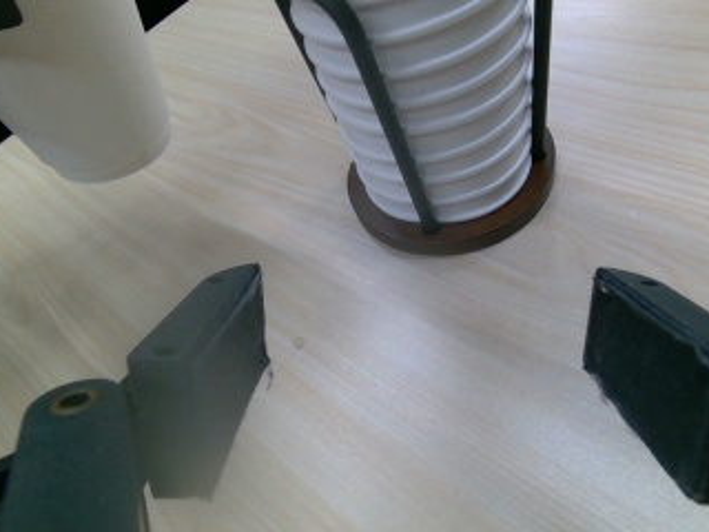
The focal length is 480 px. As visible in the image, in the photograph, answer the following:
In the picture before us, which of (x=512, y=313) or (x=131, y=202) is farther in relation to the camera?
(x=131, y=202)

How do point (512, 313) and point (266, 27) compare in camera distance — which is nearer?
point (512, 313)

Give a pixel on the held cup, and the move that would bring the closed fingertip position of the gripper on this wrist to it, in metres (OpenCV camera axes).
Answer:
[69, 91], offset (-0.123, -0.073, 0.077)

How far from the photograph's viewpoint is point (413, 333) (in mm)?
207

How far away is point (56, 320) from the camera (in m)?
0.28

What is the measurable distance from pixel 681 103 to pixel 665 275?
0.349 ft

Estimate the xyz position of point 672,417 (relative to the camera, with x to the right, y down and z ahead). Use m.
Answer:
(0.049, 0.024, 0.071)

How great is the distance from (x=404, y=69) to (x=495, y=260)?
0.10 m

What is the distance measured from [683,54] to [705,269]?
14.3cm

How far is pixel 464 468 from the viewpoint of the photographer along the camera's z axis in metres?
0.17

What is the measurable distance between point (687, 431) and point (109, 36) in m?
0.22

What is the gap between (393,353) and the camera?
0.20 m

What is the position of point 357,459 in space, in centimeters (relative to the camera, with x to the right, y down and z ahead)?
(0.2, 7.4, 18.4)

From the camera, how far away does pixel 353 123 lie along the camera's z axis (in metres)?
0.19

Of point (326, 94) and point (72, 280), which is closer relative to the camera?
point (326, 94)

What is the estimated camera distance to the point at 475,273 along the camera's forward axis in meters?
0.21

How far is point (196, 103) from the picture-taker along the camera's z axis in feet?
1.26

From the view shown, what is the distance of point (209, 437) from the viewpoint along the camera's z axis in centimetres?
7.6
